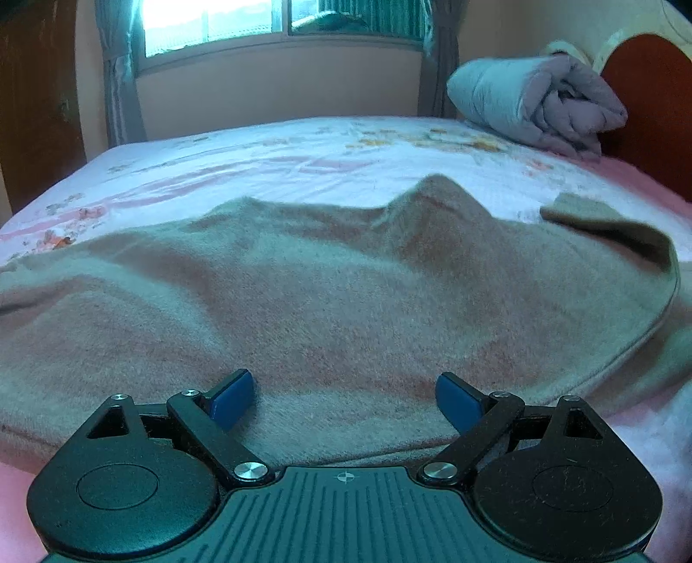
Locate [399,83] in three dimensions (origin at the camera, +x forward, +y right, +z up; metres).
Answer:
(1.446, 0.293, 1.161)

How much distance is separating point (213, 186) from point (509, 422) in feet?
1.443

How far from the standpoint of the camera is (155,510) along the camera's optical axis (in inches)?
1.69

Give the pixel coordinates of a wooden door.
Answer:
(33, 104)

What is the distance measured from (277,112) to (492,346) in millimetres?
1642

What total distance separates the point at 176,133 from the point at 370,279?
5.528ft

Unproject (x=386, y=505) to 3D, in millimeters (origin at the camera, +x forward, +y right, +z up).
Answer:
(52, 8, -39)

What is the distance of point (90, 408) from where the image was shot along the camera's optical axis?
0.381 ft

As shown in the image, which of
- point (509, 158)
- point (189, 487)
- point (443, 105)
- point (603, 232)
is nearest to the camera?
point (189, 487)

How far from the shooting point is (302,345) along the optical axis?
0.529 ft

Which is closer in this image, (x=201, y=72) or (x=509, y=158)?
(x=509, y=158)

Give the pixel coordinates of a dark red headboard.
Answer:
(648, 99)

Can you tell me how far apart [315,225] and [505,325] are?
154mm

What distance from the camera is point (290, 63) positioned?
1.293m

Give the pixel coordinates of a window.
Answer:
(277, 22)

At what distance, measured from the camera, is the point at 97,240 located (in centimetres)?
23.8

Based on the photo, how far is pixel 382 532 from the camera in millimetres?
45

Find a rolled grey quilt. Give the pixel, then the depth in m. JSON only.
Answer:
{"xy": [531, 108], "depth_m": 0.675}

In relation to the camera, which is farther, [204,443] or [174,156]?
[174,156]

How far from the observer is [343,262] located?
0.703 ft

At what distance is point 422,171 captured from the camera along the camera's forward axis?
43.0cm

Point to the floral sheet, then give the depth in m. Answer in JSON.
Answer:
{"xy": [268, 160], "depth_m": 0.481}
